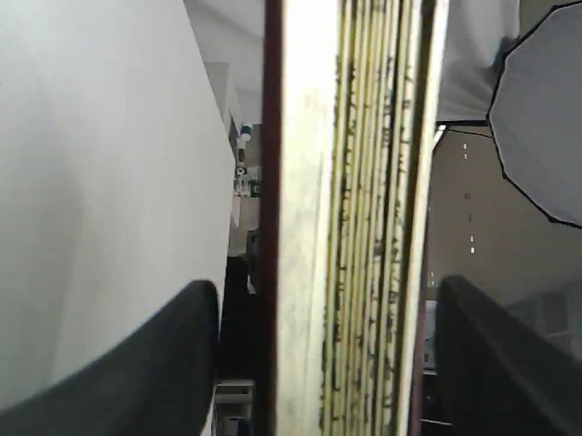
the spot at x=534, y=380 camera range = 75mm.
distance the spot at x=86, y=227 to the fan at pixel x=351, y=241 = 193mm.
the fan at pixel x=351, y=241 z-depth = 124mm.
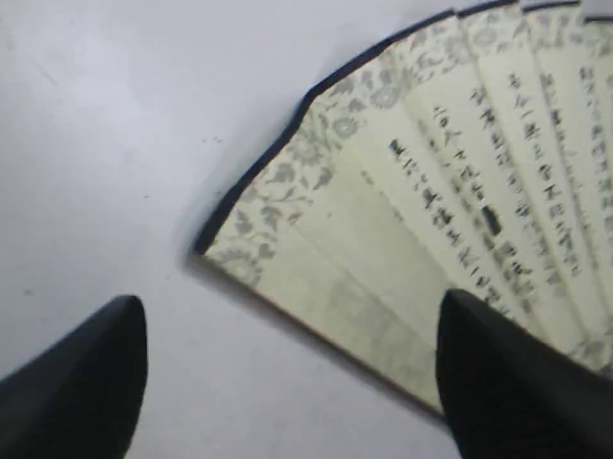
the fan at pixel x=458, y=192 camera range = 259mm.
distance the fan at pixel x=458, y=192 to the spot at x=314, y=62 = 88mm.
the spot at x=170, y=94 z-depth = 192mm.
